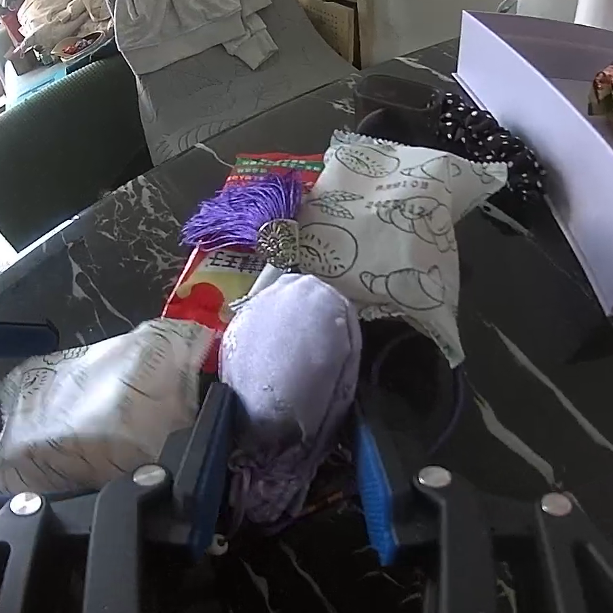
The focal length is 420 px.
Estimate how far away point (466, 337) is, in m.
0.162
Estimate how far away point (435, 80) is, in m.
0.283
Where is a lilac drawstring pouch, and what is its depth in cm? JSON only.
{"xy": [289, 349], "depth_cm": 11.1}
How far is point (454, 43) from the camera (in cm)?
32.5
